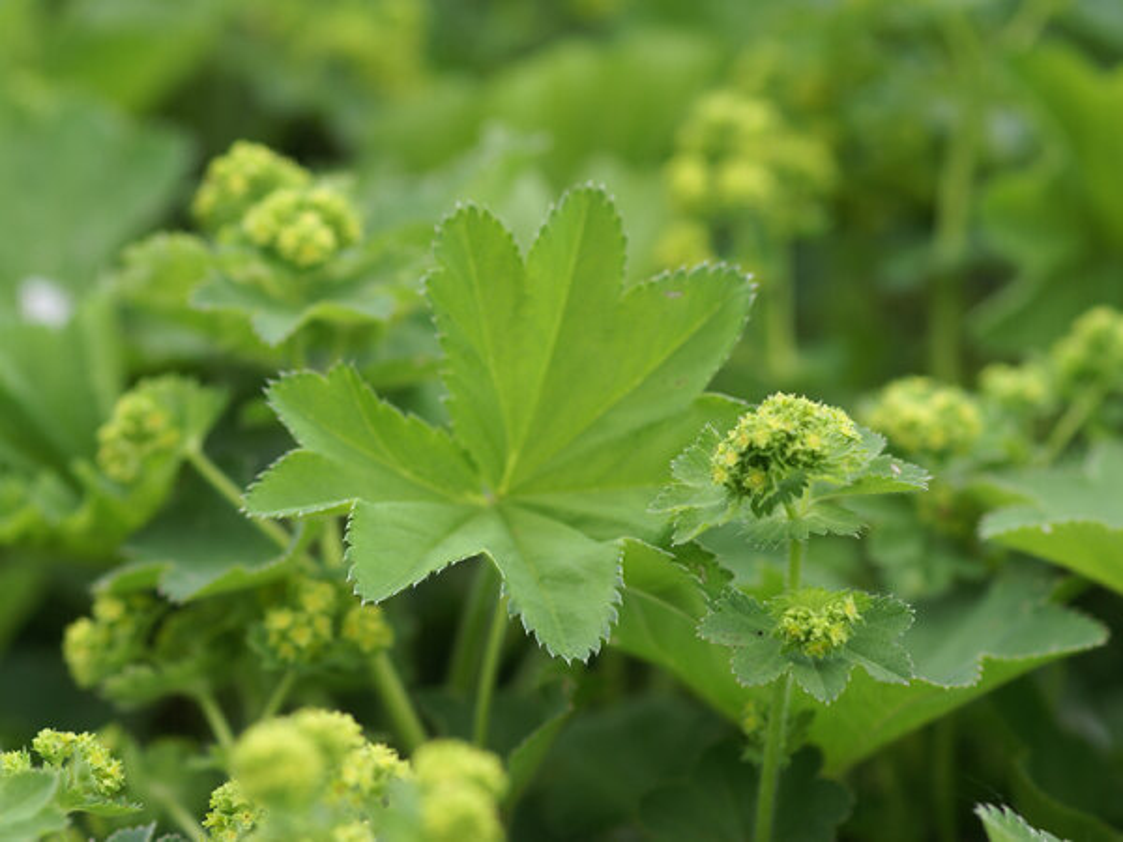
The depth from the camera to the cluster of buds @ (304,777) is 22 cm.
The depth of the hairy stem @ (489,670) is 30 cm.
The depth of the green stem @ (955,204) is 43 cm.
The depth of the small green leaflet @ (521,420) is 29 cm.
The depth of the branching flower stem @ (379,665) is 30 cm.
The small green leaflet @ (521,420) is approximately 7 cm in width.
